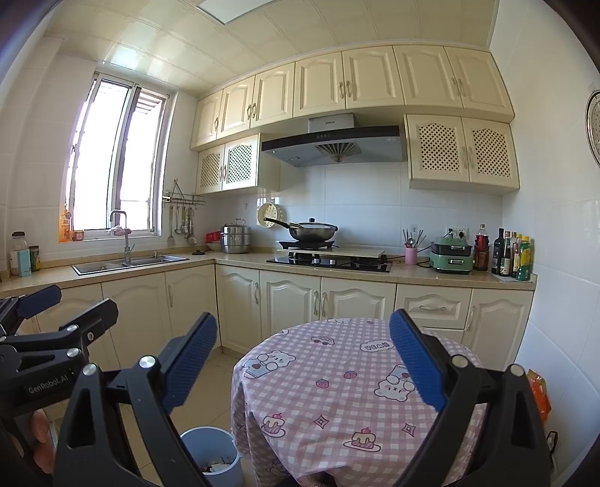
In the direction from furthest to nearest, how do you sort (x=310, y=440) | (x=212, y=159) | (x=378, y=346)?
(x=212, y=159) > (x=378, y=346) > (x=310, y=440)

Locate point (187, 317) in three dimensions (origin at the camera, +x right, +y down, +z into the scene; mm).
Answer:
(-766, 446, 1365)

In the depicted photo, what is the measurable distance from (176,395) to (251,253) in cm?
186.6

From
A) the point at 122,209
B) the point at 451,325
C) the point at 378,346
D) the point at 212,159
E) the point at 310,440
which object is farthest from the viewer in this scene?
the point at 212,159

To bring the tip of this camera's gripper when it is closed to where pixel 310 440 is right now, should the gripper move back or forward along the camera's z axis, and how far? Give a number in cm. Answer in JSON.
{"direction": "forward", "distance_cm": 12.6}

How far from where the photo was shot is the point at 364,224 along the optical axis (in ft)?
5.50

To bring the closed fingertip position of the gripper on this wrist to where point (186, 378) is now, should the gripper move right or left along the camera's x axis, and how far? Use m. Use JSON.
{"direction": "left", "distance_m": 0.051}

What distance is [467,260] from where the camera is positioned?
1005mm

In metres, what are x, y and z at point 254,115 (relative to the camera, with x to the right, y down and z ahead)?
(-0.370, -1.033, 1.530)

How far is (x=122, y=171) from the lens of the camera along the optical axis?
136.0 cm

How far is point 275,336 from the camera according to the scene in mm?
623

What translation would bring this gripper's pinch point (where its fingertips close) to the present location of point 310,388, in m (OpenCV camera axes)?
(0.014, 0.231, 0.264)

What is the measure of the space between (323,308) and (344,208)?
83.1 centimetres

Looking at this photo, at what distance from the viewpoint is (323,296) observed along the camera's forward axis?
1.25 meters

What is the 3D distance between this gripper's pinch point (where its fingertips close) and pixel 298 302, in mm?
1221

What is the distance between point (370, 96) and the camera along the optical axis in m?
1.15

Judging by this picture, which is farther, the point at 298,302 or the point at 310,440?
the point at 298,302

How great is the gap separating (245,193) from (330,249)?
97.7 centimetres

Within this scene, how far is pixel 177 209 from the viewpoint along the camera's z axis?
72.71 inches

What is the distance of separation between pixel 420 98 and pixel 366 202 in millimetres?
867

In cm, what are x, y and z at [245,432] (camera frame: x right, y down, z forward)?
(-15.4, 49.1, 46.6)

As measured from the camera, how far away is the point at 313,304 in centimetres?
127.9

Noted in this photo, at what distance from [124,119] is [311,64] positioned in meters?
1.56

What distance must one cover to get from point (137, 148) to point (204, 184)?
76.7 centimetres

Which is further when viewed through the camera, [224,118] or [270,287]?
[224,118]

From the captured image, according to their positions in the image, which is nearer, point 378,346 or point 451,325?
point 378,346

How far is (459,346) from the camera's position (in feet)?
1.59
